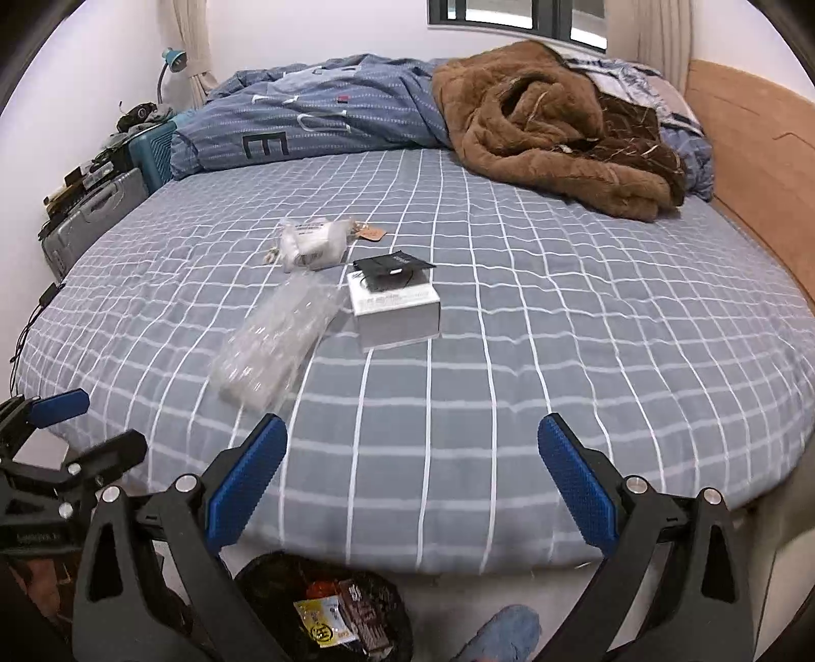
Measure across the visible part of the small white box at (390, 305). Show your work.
Actual span: about 6.9 cm
Edges: (353, 312), (439, 298)
Span in the image = sqrt((439 - 353)^2 + (312 - 298)^2) = 87 px
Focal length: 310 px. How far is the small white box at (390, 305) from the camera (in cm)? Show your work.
Depth = focal length * actual span / span in the image = 310 * 6.9 / 87 = 24.6 cm
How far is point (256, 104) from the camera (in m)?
0.671
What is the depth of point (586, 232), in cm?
42.2
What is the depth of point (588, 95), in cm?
52.1
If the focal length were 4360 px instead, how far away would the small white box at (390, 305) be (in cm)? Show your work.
Depth = focal length * actual span / span in the image = 4360 * 6.9 / 87 = 345.8 cm
